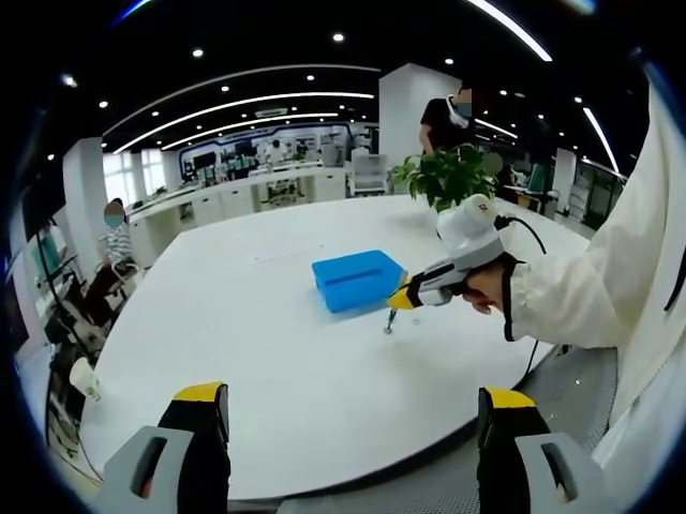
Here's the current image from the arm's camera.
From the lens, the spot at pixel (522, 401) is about 0.073 m away.
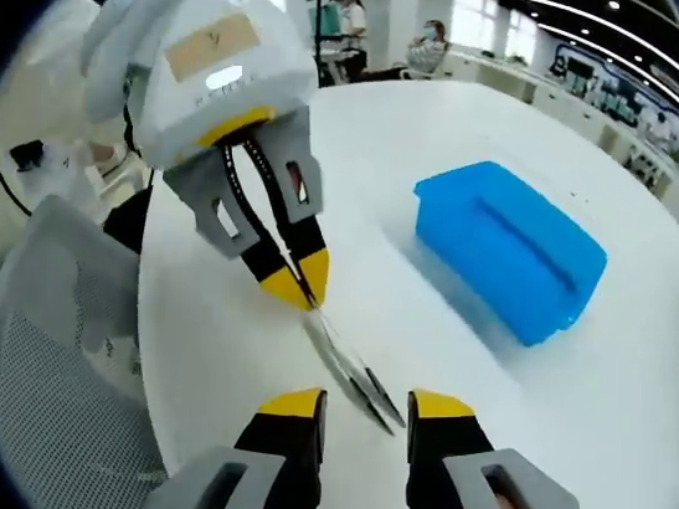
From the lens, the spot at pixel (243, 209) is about 0.137 m away.
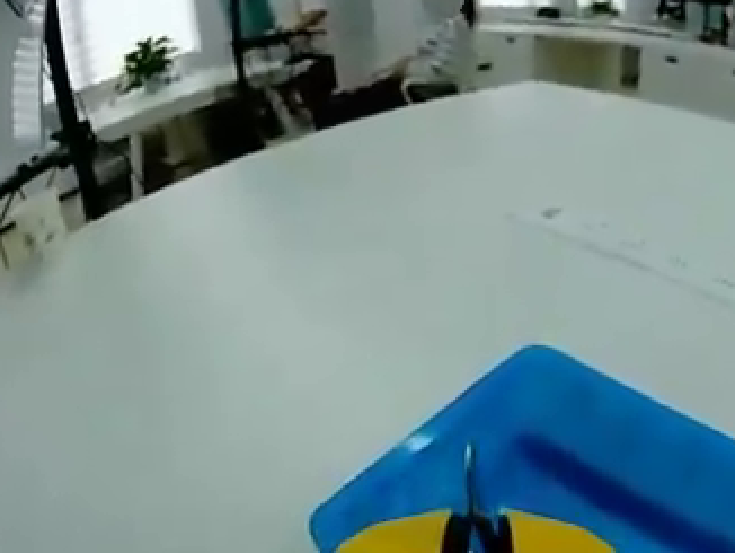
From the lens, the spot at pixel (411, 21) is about 3.612 m away.
